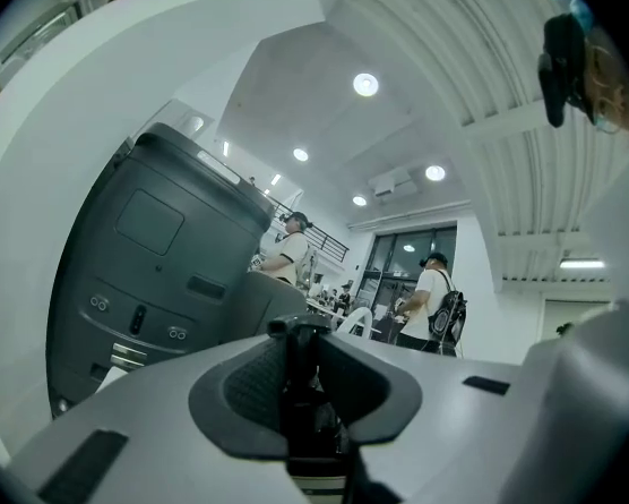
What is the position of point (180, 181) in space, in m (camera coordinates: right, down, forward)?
(-0.349, -0.187, 0.353)

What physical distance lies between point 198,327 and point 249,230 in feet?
1.122

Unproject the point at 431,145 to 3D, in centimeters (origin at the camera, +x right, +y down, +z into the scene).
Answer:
(298.9, -265.3, 346.7)

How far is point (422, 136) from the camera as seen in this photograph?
3.384 meters

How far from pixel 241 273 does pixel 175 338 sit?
28.4 cm

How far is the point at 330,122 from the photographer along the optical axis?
13.070ft

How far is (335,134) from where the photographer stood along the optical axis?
14.001 ft

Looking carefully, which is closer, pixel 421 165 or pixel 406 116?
pixel 406 116

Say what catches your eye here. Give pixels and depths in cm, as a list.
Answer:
- dispenser (306,404): 9.6 cm

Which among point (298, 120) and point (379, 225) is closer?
point (298, 120)

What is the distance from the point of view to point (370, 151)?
173.45 inches

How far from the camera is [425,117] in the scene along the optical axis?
294.2 cm

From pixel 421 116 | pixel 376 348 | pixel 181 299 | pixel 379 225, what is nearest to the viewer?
pixel 376 348

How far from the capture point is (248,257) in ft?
1.812

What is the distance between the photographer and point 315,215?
6.883 m

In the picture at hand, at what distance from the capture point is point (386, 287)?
584.9 centimetres

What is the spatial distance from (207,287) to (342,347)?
0.472m

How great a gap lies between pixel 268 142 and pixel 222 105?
3510 millimetres
